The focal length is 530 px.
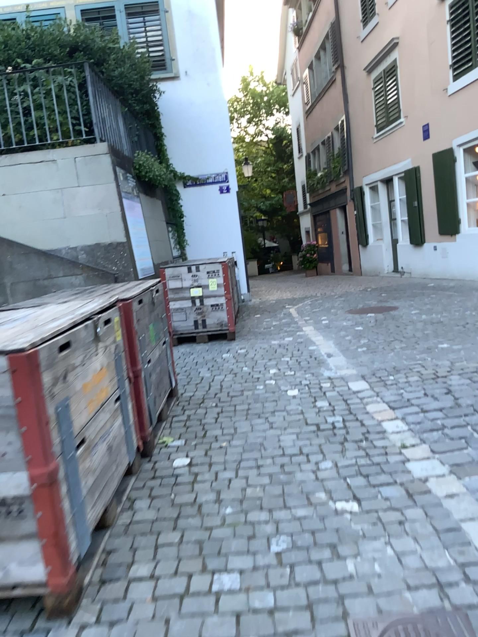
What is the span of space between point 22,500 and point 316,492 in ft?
4.37

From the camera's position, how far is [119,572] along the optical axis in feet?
6.60

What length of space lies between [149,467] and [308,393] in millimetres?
1481

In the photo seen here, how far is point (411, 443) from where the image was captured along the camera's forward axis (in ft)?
9.46

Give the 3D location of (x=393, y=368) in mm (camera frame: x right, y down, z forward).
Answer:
(1280, 468, 4340)

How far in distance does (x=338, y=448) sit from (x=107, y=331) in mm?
1432

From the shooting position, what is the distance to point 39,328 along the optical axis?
1954 mm

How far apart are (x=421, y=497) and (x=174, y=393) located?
2.33m

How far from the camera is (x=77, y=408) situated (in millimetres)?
2043

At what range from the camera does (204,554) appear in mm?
2086

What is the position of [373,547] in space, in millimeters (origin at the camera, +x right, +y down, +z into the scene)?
(517, 900, 2010)

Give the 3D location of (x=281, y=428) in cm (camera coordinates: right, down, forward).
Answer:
(28, 74, 334)

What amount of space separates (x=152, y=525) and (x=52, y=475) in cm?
76

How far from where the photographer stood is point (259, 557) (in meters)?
2.04

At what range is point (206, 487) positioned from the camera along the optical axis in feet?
8.68

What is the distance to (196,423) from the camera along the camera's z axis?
11.8 feet

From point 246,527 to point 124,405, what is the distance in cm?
94

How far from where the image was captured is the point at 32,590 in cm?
178
